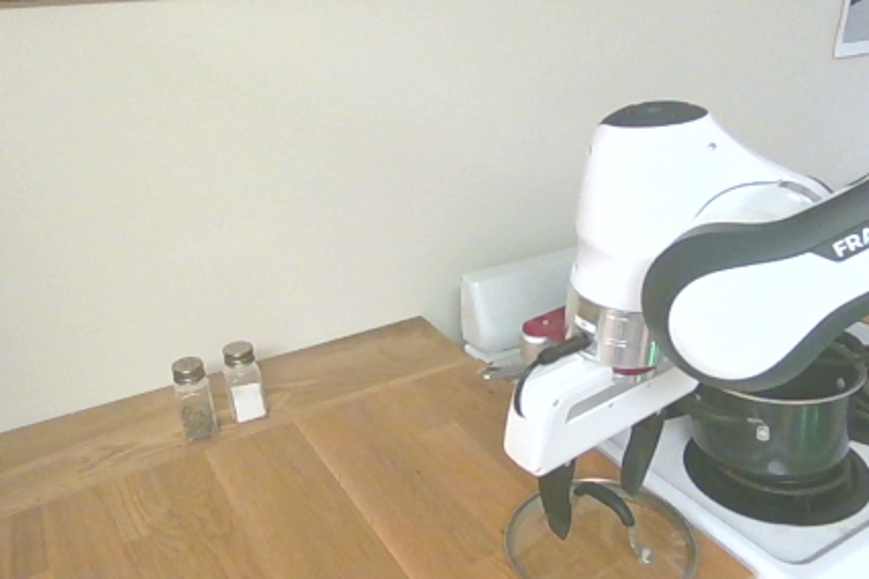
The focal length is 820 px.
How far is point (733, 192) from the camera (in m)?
0.513
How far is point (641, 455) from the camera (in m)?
0.695
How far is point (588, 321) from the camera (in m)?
0.575
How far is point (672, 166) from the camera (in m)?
0.510
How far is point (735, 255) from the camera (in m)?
0.427
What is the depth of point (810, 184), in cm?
51.8
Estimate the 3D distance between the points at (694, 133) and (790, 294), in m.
0.137
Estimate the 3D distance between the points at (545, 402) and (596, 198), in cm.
14.3
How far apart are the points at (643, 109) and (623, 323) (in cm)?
14.5
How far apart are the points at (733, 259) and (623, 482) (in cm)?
34.8
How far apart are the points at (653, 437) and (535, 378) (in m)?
0.181
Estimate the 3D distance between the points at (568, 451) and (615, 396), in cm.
5.5
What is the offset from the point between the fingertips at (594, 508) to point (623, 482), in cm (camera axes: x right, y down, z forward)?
2.9, -1.8, 2.4
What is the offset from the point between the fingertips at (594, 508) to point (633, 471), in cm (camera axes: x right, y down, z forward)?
3.5, -3.0, 0.9
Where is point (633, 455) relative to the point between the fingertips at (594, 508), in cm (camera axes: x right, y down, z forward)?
3.4, -4.5, 0.4
